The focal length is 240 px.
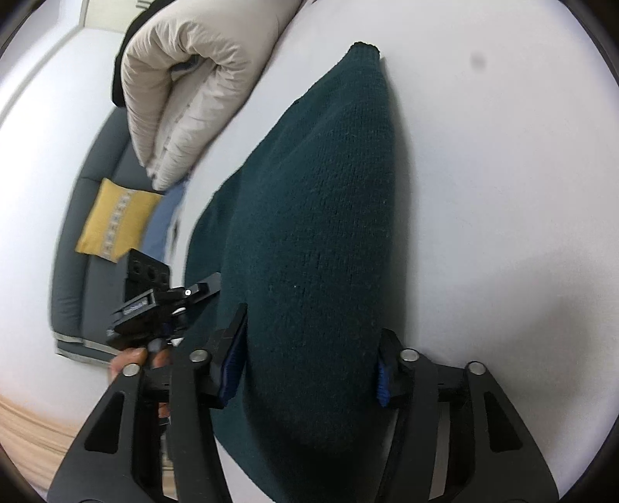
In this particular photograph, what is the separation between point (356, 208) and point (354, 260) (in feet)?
0.071

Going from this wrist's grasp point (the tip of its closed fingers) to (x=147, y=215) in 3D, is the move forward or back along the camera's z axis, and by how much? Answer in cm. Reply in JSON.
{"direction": "forward", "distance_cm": 96.7}

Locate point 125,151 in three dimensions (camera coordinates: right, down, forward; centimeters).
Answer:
(-117.7, -70.4, 110.6)

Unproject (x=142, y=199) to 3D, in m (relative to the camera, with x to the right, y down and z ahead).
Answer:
(-0.937, -0.340, 1.099)

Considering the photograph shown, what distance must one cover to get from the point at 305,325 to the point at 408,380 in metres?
0.042

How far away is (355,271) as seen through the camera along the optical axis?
0.090m

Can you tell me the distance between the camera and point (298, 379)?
84mm

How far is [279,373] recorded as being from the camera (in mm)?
86

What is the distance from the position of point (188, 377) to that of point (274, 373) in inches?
1.41

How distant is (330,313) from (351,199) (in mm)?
47

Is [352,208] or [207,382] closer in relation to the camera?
[207,382]

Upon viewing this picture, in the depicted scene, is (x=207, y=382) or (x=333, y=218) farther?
(x=333, y=218)

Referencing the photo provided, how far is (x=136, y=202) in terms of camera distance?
107.7 centimetres

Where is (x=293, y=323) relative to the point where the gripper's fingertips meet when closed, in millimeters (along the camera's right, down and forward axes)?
(-6, -12, -40)

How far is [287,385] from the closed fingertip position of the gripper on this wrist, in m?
0.047

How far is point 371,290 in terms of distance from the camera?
90 millimetres

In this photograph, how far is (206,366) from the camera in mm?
70

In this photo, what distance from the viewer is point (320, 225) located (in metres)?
0.095

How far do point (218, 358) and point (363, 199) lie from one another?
0.084 meters

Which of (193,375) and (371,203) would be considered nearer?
(193,375)

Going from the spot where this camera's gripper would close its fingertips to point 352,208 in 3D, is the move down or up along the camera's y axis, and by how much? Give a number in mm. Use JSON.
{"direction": "up", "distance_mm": 57}

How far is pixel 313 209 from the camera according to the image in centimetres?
9.8

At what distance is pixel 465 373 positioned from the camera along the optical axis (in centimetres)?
6.0

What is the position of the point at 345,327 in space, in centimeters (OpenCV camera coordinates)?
(1.4, 2.5, 8.5)
